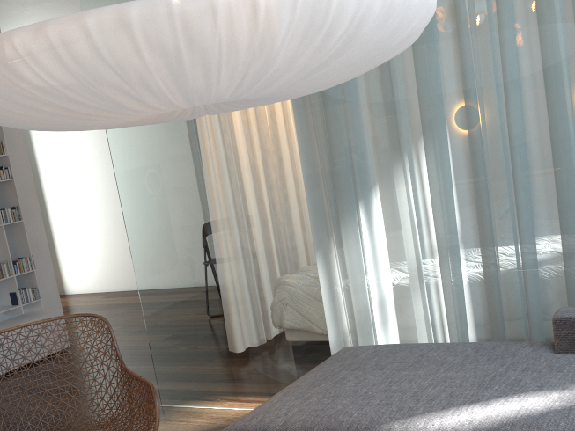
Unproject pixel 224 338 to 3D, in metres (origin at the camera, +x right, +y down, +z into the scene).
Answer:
(-0.32, 0.63, 3.97)

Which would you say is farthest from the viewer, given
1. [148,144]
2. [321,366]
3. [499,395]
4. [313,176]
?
[148,144]

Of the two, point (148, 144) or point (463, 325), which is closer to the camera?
point (463, 325)

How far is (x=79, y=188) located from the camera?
8.88m

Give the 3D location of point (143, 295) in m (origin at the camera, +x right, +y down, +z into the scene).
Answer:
(-0.79, 0.44, 4.21)

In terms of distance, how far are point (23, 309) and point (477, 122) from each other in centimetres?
439

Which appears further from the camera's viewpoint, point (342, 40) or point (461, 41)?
point (461, 41)

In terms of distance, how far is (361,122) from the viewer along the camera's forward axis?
340cm

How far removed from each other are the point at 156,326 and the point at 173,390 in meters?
0.36

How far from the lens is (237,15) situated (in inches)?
66.7

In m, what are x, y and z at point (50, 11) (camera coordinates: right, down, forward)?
(-2.08, -1.78, 7.00)

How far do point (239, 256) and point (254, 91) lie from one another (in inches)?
72.5

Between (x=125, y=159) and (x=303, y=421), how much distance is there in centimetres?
210

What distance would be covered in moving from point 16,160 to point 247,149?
3.34 meters

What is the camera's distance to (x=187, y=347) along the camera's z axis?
411 centimetres

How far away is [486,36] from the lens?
308 centimetres

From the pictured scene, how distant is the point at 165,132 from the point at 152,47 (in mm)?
2260

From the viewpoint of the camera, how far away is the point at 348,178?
3474 millimetres

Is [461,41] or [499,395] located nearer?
[499,395]

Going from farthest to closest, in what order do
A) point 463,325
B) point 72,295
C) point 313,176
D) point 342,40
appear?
1. point 72,295
2. point 313,176
3. point 463,325
4. point 342,40

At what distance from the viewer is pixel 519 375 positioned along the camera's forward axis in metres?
2.52

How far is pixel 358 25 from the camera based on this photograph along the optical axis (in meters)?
1.88

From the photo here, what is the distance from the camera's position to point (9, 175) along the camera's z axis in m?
6.04
